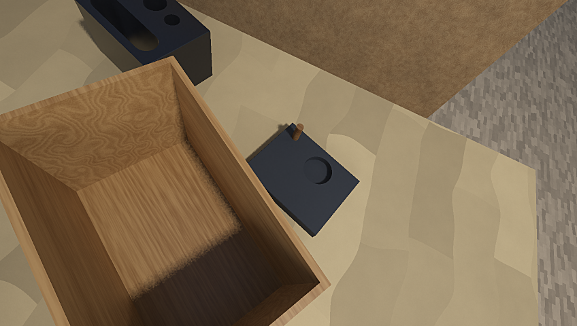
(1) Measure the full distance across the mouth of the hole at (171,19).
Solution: 1.5 cm
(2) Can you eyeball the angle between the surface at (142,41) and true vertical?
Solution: 0 deg
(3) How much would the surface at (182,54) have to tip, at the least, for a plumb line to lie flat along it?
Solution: 0 deg
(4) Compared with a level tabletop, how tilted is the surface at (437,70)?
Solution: 90 deg
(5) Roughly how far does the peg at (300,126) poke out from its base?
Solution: 2.4 cm
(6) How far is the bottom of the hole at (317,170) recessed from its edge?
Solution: 0.8 cm
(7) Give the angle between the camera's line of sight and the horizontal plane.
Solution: 64 deg
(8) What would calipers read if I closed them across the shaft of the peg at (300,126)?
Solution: 0.8 cm
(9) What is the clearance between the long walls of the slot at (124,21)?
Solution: 2.2 cm
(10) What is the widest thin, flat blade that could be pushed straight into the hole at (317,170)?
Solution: 3.3 cm
